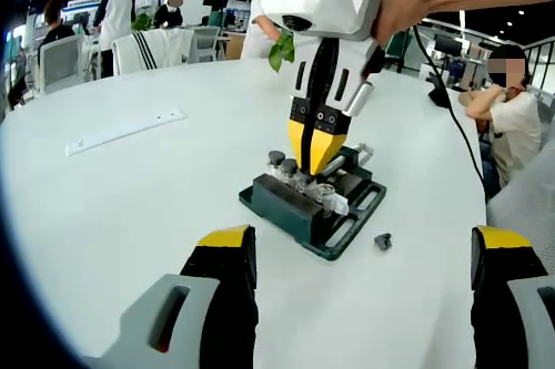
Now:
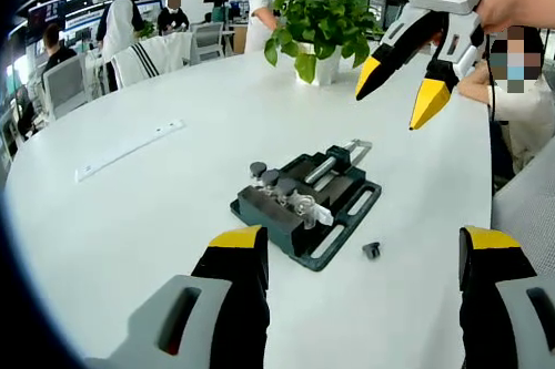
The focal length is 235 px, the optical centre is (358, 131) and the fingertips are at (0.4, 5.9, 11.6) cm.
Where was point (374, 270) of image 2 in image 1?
[385, 261]
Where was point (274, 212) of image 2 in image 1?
[292, 199]
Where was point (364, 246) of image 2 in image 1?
[376, 237]
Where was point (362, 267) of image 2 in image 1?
[374, 257]
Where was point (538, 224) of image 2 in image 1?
[533, 225]
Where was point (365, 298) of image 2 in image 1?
[379, 286]
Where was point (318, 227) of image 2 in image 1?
[333, 217]
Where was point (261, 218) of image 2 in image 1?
[278, 205]
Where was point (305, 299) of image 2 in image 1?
[320, 286]
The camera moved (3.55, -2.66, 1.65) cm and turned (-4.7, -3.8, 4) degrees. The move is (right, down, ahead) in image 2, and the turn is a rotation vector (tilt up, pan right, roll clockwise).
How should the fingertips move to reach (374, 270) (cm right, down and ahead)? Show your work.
Same point in image 1: (385, 261)
Lens distortion: too large to triangulate
Depth ≈ 20.3 cm
Right of the camera ≈ 1.5 cm
Down from the camera ≈ 13.8 cm
Offset = (right, down, depth) − fingertips = (1.5, 13.8, 20.3) − (0.4, 5.9, 11.6) = (1.1, 7.9, 8.7) cm
Between the fingers? no
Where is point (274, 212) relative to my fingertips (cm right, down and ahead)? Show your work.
Same point in image 1: (292, 199)
Lens distortion: too large to triangulate
Depth ≈ 20.4 cm
Right of the camera ≈ -8.0 cm
Down from the camera ≈ 7.7 cm
Offset = (right, down, depth) − fingertips = (-8.0, 7.7, 20.4) − (0.4, 5.9, 11.6) = (-8.4, 1.8, 8.8) cm
Between the fingers? no
